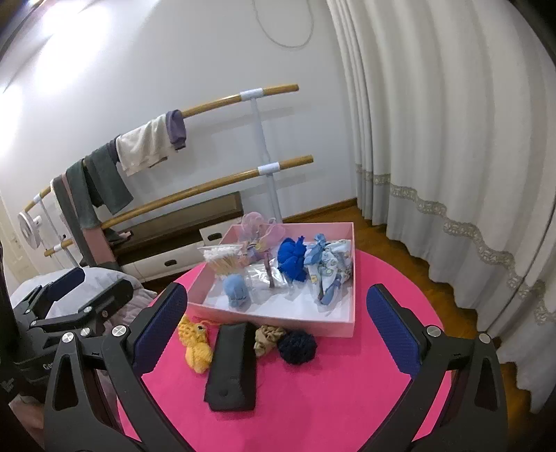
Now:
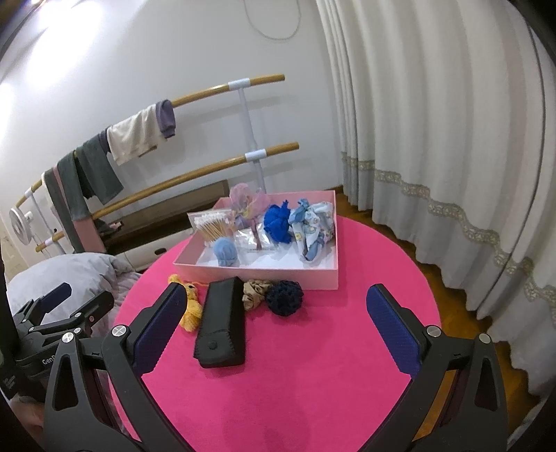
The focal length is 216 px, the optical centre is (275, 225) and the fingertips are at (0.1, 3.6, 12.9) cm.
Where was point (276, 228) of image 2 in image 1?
[290, 268]
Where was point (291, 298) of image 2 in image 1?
[304, 351]
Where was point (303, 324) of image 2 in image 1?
[315, 373]
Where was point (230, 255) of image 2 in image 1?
[242, 294]
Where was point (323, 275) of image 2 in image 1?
[338, 327]
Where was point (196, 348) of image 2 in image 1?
[206, 393]
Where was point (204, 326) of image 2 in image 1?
[214, 372]
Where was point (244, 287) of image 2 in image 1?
[256, 334]
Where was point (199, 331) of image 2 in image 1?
[209, 376]
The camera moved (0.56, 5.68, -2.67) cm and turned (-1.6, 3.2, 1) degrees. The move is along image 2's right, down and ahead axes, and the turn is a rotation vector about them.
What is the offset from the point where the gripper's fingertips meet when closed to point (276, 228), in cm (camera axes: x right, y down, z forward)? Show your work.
Same point in image 1: (290, 268)
Lens distortion: small
Corrected for the turn = (290, 268) rotated by (1.6, -3.2, -1) degrees = (279, 262)
Disparity in y = 262 - 228 = 34 px
Pixels from centre = 262 - 225 = 37 px
Depth = (focal length * move down - pixels from centre * move ahead) / disparity = (216 * 5.68 - 37 * (-2.67)) / 34 = (1226.88 - (-98.79)) / 34 = 1325.67 / 34 = 39.0 cm
Right of the camera: about 0.2 cm
Down from the camera: about 0.7 cm
From the fingertips = (right, down, depth) - fingertips = (0.2, 0.7, 39.0) - (0.1, 3.6, 12.9) = (0.1, -2.9, 26.1) cm
Between the fingers? no
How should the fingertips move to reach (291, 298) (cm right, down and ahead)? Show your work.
Same point in image 1: (304, 351)
Lens distortion: too large to triangulate
Estimated depth: about 27.0 cm
Right of the camera: about 2.1 cm
Down from the camera: about 9.6 cm
From the fingertips = (right, down, depth) - fingertips = (2.1, 9.6, 27.0) - (0.1, 3.6, 12.9) = (2.0, 6.0, 14.1) cm
Between the fingers? no
